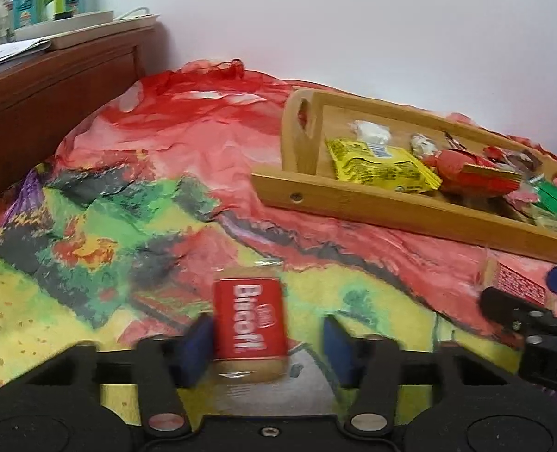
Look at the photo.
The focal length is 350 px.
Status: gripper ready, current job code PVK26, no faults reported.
(1) At what distance from the camera does the yellow packet near [383, 169] appear in centimetres? Number only.
Solution: 24.8
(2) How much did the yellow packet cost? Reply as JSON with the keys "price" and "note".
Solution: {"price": null, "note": "The photo does not show what the packet cost, so I can't tell."}
(3) For my depth test, please say which of pixel [319, 124] and pixel [200, 50] is the farther object.
Solution: pixel [200, 50]
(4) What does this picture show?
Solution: It shows a table covered with a multicoloured cloth, with a wooden tray of packets and other small items at the back and dark gripper parts at the bottom edge.
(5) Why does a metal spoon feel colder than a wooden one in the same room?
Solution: Metal conducts heat away from your hand faster than wood does, so it feels colder even at the same temperature.
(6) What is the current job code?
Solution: The current job code is PVK26.
(7) i need the depth for the red Biscoff biscuit near [249, 324]
(in centimetres) Number only.
Solution: 15.3
(8) At what distance from the camera does the wooden tray near [434, 218] appear in centimetres? Number only.
Solution: 22.1
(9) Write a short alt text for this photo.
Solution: A robot gripper's view of a colourful cloth with a small red packet on it and a wooden tray of items behind.
